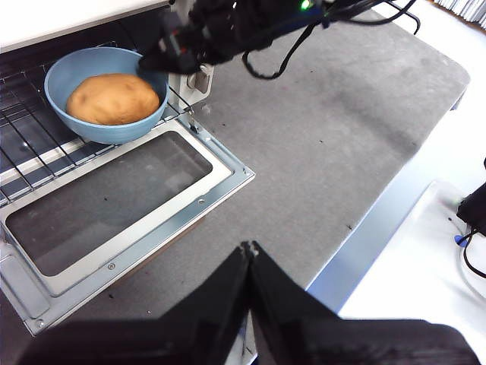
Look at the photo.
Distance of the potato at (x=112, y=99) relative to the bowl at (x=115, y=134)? ~3.9 centimetres.
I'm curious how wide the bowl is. ~12.3 centimetres.
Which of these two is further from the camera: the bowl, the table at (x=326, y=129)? The table.
